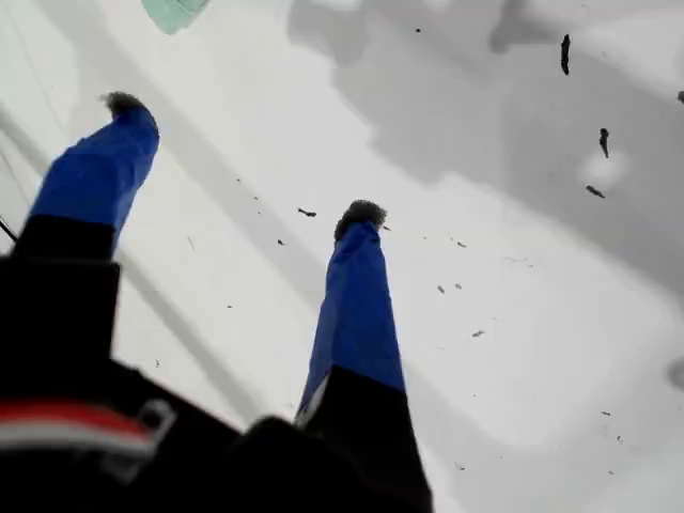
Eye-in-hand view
pixel (487, 87) depth value ... 17.7 centimetres
distance from camera to pixel (564, 351) ... 21.2 centimetres
pixel (208, 128) distance to camera ... 27.7 centimetres
